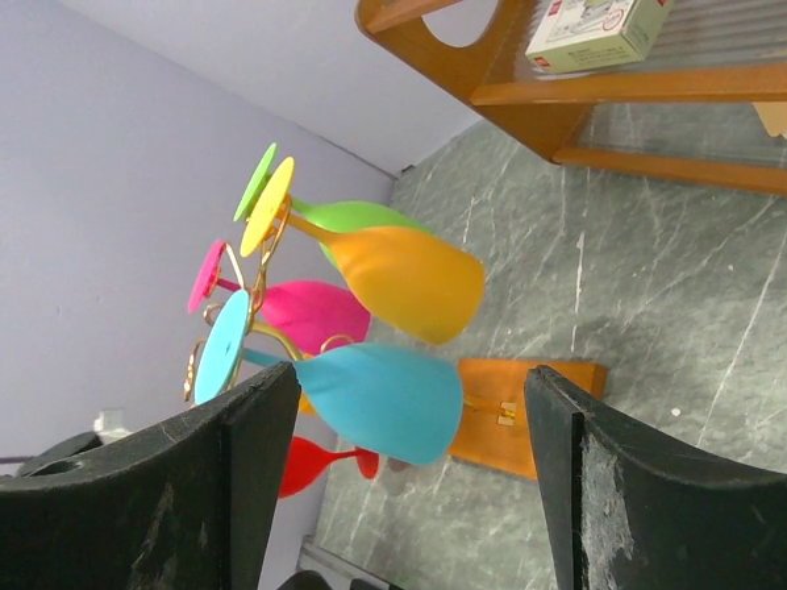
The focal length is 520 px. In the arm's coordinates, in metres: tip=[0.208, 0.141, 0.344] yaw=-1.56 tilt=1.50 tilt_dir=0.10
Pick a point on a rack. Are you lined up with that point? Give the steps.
Rack: pixel (720, 52)
Where the gripper would land if lowered vertically: right of the image
Error right in the image ≈ 0.073 m, after correcting for the viewing angle (in raw pixels, the point is left of the landing spot)
Error up in the image ≈ 0.254 m
Image right, in the arm's axes = (cos(yaw), sin(yaw)) = (cos(-1.56), sin(-1.56)) = (0.011, -1.000)
Image up, in the arm's axes = (-sin(yaw), cos(yaw)) = (1.000, 0.011)
Move = error right × image right + error up × image up = 0.073 × (0.011, -1.000) + 0.254 × (1.000, 0.011) = (0.255, -0.070) m
New position = tip + move = (0.208, 0.141) + (0.255, -0.070) = (0.463, 0.071) m
Length of the move = √(0.255² + (-0.070)²) = 0.264 m
Lined up (within 0.02 m)? 0.264 ≥ 0.02, so no
